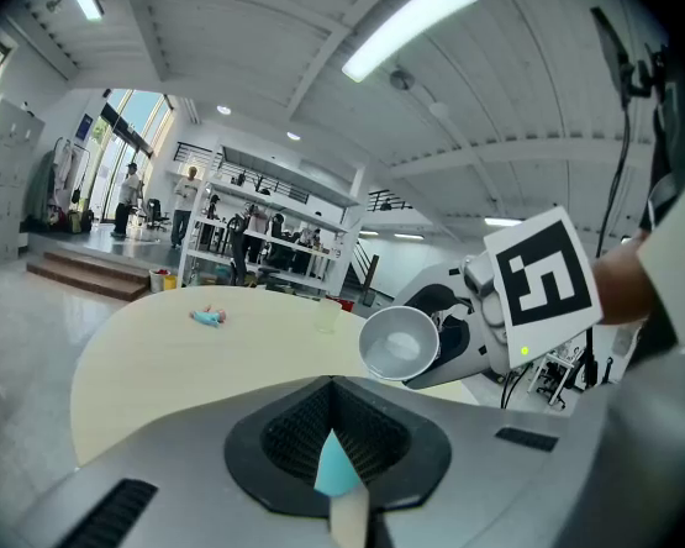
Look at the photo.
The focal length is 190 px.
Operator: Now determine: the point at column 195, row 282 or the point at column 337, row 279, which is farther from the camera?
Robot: the point at column 337, row 279
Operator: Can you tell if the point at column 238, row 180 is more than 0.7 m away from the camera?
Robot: yes
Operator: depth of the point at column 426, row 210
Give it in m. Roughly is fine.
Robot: 3.9 m
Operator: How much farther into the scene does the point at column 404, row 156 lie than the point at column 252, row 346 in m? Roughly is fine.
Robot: 2.3 m
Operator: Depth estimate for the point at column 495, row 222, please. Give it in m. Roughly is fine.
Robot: 2.6 m
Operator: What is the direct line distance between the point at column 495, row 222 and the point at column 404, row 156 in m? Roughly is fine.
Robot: 1.8 m
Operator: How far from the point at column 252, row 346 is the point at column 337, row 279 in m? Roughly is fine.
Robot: 2.5 m
